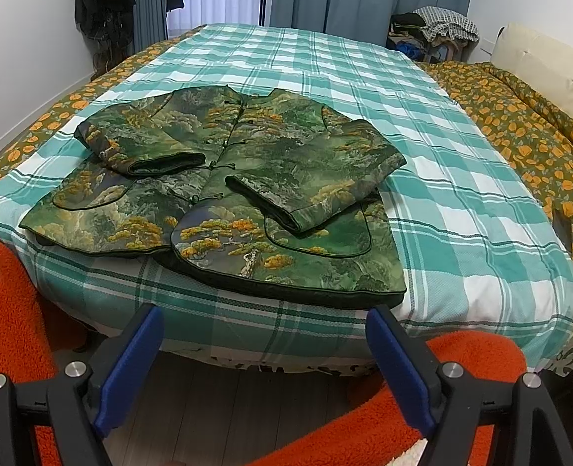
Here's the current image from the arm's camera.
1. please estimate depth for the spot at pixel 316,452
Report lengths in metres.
~0.213 m
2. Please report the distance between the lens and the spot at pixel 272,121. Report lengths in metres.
~0.644 m
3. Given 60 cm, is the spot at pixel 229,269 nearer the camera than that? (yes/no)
yes
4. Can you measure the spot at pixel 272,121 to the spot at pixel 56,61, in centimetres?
~235.9 cm
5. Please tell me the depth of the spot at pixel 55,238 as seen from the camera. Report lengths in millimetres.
~320 mm
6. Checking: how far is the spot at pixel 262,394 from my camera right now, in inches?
~28.2 in
